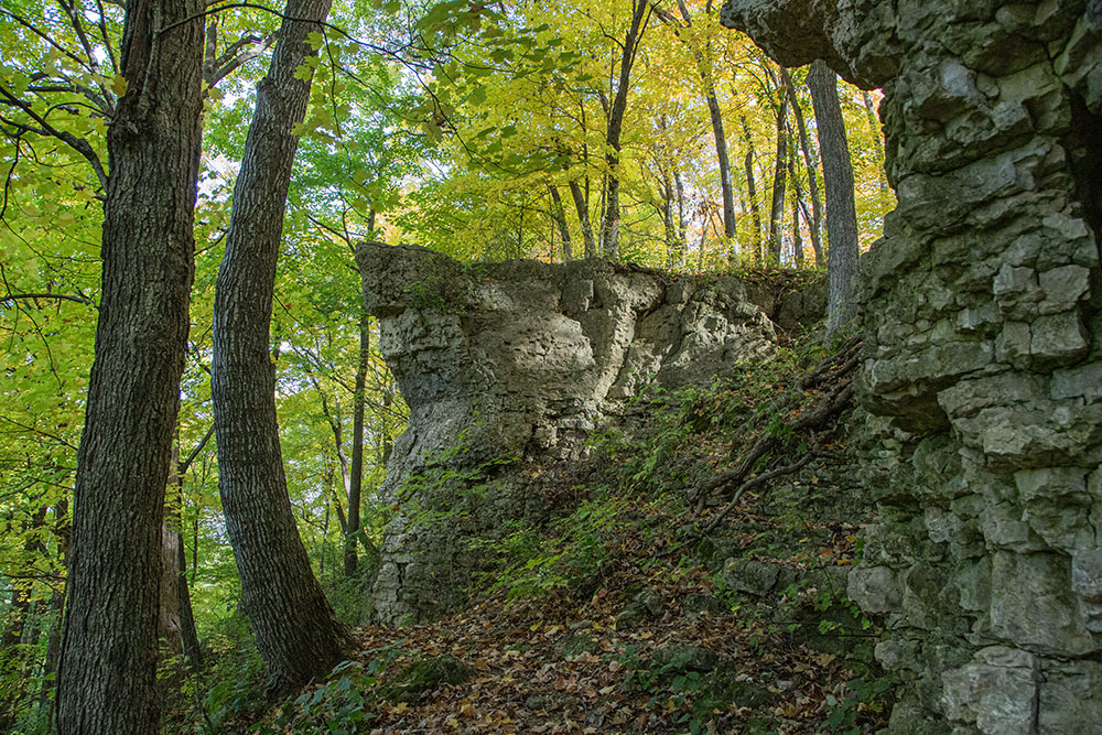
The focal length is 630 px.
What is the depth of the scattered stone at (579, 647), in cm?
523.4
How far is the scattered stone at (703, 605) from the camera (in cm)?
516.8
